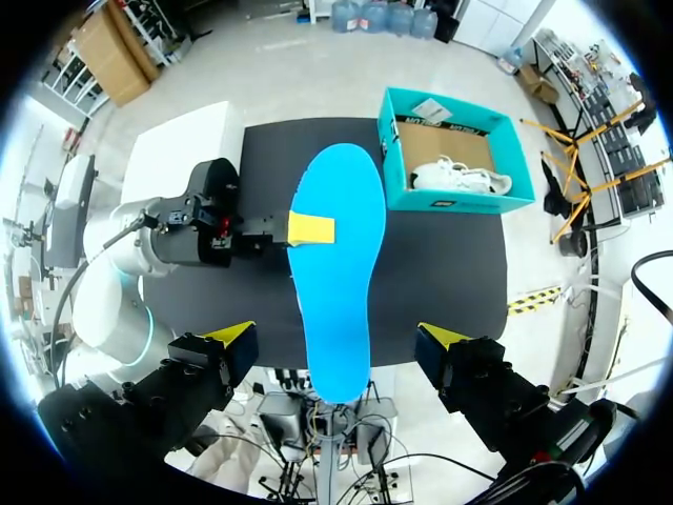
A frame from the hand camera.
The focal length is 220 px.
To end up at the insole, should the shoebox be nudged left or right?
left

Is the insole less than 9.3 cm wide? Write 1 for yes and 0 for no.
1

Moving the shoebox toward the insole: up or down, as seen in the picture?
down

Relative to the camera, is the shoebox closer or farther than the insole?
farther

